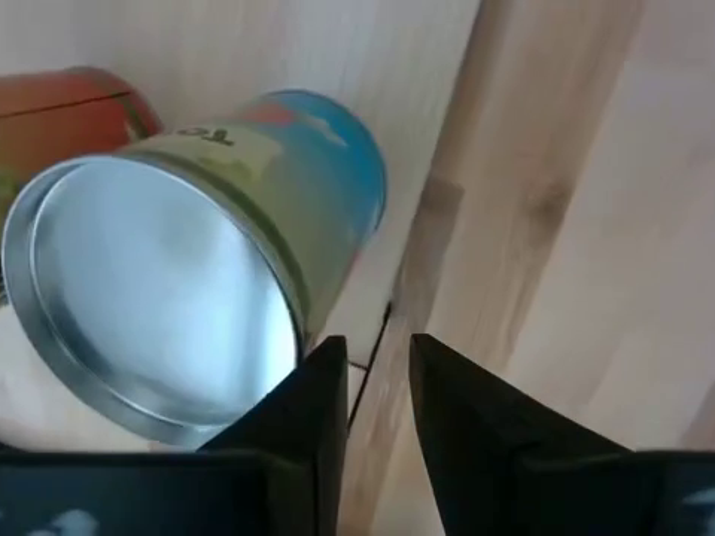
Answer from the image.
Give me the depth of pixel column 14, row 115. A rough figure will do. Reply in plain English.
The depth of pixel column 14, row 115 is 14 centimetres.

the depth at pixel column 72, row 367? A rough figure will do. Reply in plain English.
The depth of pixel column 72, row 367 is 12 centimetres.

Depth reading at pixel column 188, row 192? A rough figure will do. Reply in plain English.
The camera sees pixel column 188, row 192 at a depth of 9 centimetres.

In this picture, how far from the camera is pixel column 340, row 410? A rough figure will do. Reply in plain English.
Pixel column 340, row 410 is at a depth of 8 centimetres.

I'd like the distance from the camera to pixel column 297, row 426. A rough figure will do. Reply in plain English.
Pixel column 297, row 426 has a depth from the camera of 6 centimetres.

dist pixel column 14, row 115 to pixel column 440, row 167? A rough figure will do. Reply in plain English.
The distance from pixel column 14, row 115 to pixel column 440, row 167 is 16 centimetres.

